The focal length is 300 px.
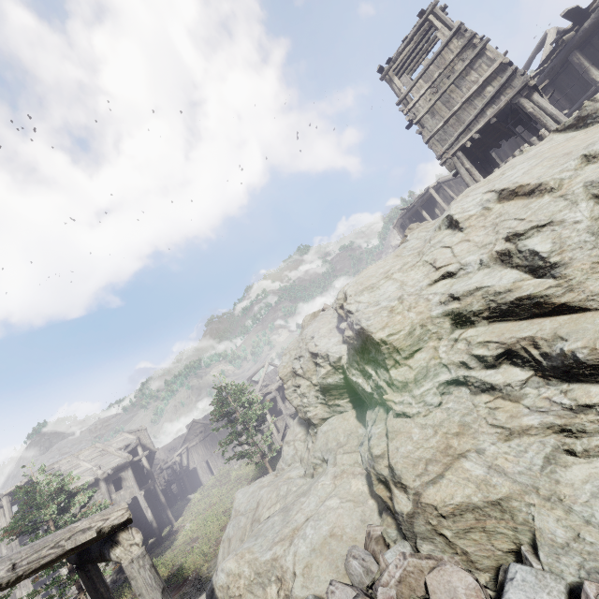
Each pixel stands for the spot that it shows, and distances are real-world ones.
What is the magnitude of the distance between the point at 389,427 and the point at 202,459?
42.2m

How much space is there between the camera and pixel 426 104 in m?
13.4

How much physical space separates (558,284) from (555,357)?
3.82 feet

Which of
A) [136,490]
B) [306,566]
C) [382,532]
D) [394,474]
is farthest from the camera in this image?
[136,490]

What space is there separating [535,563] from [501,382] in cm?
237

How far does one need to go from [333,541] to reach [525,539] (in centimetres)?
425

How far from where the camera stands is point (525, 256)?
5109mm

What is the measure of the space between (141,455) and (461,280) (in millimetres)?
34034

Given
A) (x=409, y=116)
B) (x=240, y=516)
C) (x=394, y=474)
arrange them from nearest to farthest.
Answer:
(x=394, y=474) < (x=240, y=516) < (x=409, y=116)

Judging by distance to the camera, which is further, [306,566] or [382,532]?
[306,566]

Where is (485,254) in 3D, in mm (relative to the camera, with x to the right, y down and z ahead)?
(3564, -871, 5746)

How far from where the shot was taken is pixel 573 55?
45.3 ft

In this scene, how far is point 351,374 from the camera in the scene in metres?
8.50

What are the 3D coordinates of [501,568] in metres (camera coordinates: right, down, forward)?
(2.90, 3.87, 4.31)

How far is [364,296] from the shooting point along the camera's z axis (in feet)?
24.1

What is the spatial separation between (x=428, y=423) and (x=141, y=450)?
32.9m

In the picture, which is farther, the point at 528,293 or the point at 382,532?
the point at 382,532

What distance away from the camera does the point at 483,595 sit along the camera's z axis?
3.97 meters

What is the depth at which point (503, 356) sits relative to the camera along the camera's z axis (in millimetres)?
5145

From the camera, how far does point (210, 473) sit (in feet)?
132

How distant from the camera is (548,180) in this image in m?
5.22

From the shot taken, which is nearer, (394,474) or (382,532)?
(394,474)

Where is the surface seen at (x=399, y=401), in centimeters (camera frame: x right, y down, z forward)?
(200, 206, 601)
